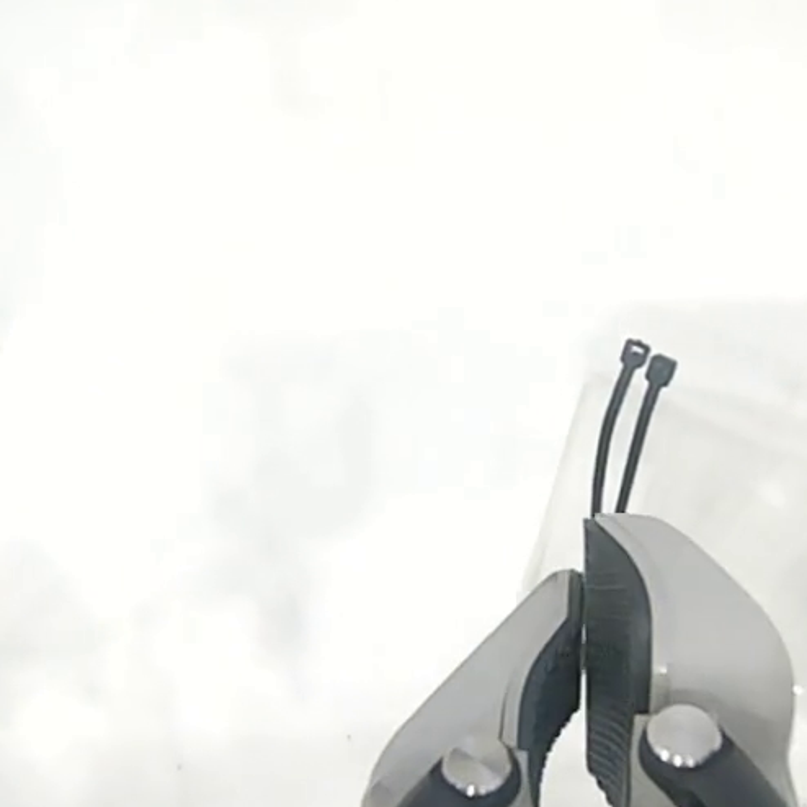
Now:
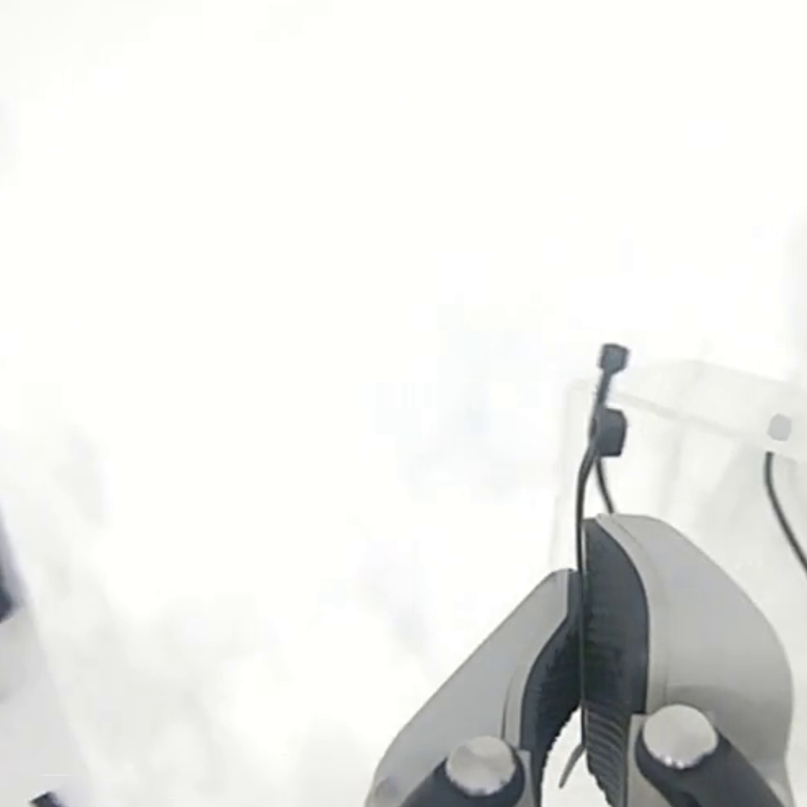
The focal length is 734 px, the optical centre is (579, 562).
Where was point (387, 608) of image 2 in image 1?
[257, 600]
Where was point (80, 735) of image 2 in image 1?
out of view
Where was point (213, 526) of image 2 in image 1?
[15, 495]
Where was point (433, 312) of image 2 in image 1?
[366, 284]
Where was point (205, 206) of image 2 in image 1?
[73, 120]
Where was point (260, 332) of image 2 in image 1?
[130, 274]
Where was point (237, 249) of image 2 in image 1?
[113, 175]
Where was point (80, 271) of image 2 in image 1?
out of view
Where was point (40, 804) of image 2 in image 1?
out of view
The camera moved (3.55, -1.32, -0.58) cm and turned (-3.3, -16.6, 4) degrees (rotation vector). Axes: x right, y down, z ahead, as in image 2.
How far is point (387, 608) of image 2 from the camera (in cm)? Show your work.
In image 1: (257, 600)
Lens distortion: small
Corrected for the turn = (257, 600) rotated by (3.3, 16.6, -4) degrees = (490, 570)
Parallax in x = 490 − 387 = 103 px
Pixels from centre = 490 − 579 = -89 px
Depth = (focal length × move right − pixels from centre × move ahead) ÷ parallax = (734 × 3.55 − (-89) × (-0.58)) ÷ 103 = (2605.7 − 51.62) ÷ 103 = 2554.08 ÷ 103 = 24.8 cm
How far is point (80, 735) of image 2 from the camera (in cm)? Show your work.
In image 1: out of view, so can't triangulate
Estimated depth ≈ 48.8 cm
